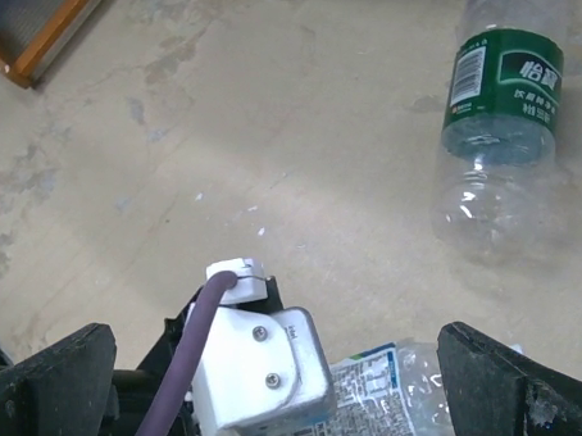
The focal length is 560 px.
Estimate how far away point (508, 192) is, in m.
0.297
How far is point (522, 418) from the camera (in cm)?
9.8
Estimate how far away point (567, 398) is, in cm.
9.1
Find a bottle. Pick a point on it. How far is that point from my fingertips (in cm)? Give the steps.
Where the fingertips would meet: pixel (275, 333), depth ≈ 15.0 cm
Bottle: pixel (499, 218), depth ≈ 30.3 cm
Forward = object depth − fingertip depth = 30.3 − 15.0 = 15.3 cm
Right of the fingertips ≈ 12.1 cm
Down from the fingertips ≈ -4.6 cm
Straight-line distance = √(forward² + right² + down²) = √(15.3² + 12.1² + (-4.6)²) = 20.0 cm
